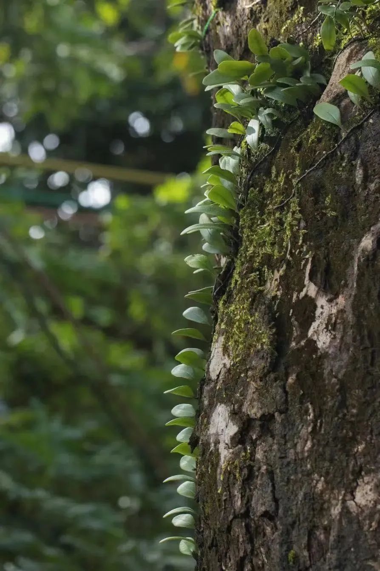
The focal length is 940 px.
From the camera, how far is the round green leaf at <204, 227>?
=> about 75.8 centimetres
I need the actual distance from the round green leaf at <204, 227> to the vine stem at <267, 153>, not the on-screen one.
=> about 7.8 centimetres
What distance separates the cluster of leaves at <222, 209> from the pale green leaf at <236, 68>?
=> about 11.2 centimetres
Is the distance from the camera to point <367, 465> smaller than the distance from the camera to the pale green leaf at <236, 68>? Reply YES or NO.
=> YES
the depth at the cluster of leaves at <222, 209>?
=> about 76.3 centimetres
I need the actual distance from point <367, 465> to point <254, 193>, not the on-screen one.
=> about 23.6 centimetres
Give the 3D distance separating point <360, 270> and point <302, 38>.
=> about 21.8 centimetres
